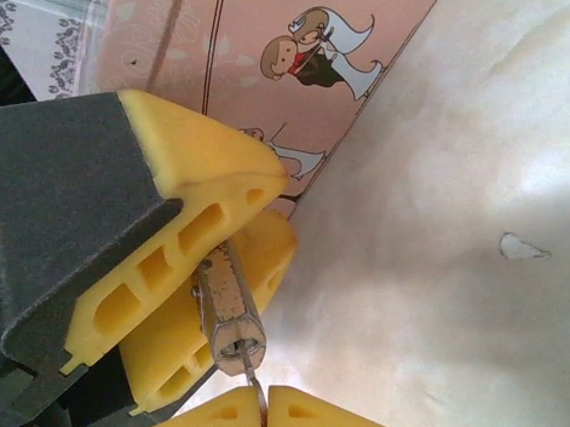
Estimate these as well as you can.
| camera-nearest of the spot at pixel <269, 153> and the spot at pixel <276, 61> | spot at pixel <269, 153> |
| depth of the small brass padlock at <224, 301> (inches) | 3.8 |
| depth of the spot at pixel <36, 347> (inches) | 3.1 |
| camera range to the spot at pixel <392, 133> (inches) | 5.9 |
| depth to the spot at pixel <531, 317> (inches) | 4.0 |
| closer to viewer the spot at pixel <465, 310> vs the spot at pixel <298, 218> | spot at pixel <465, 310> |
